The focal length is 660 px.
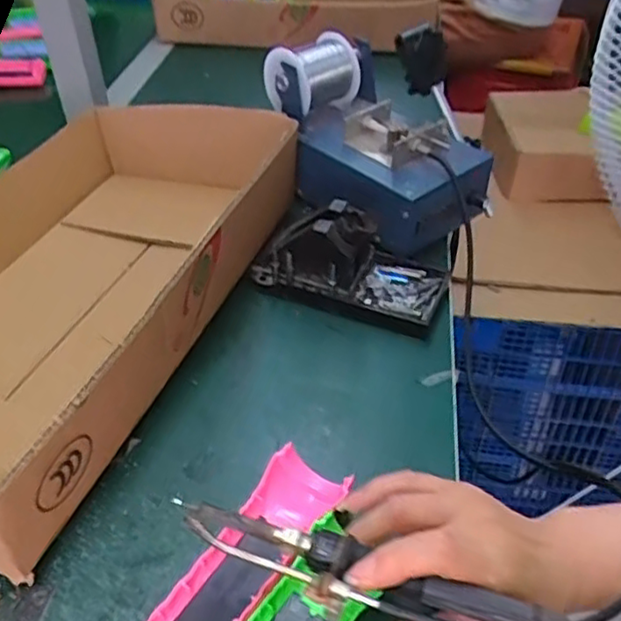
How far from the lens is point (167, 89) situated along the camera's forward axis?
3.036 ft

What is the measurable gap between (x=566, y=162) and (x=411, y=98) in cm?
38.7

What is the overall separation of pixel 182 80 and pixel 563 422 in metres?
0.765

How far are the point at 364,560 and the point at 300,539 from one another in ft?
0.115

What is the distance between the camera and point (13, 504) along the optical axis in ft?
1.094

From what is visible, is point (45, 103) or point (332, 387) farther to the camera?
point (45, 103)

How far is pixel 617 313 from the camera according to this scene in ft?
2.612

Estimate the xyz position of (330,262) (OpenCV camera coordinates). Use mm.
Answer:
(16, -39, 530)

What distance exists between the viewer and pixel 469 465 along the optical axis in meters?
1.121

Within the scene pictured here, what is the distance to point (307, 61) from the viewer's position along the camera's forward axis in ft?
1.953

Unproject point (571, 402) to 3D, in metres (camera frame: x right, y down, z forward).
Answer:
(0.393, 0.138, 0.989)

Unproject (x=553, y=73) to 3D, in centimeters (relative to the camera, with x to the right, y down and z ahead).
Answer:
(55.3, -53.9, 149.3)

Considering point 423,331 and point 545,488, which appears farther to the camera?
point 545,488

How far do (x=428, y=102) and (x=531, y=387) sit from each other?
510mm

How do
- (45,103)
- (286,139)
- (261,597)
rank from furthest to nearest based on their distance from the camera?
(45,103) > (286,139) > (261,597)

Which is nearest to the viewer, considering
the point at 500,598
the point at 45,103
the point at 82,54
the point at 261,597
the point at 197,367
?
the point at 500,598

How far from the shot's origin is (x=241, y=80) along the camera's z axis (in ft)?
2.716

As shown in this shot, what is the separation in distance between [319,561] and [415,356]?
0.235 meters

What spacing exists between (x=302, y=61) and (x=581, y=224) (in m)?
0.571

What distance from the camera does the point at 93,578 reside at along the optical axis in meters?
0.374

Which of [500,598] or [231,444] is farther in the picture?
[231,444]

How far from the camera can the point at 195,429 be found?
0.451 m

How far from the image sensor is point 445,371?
492 mm
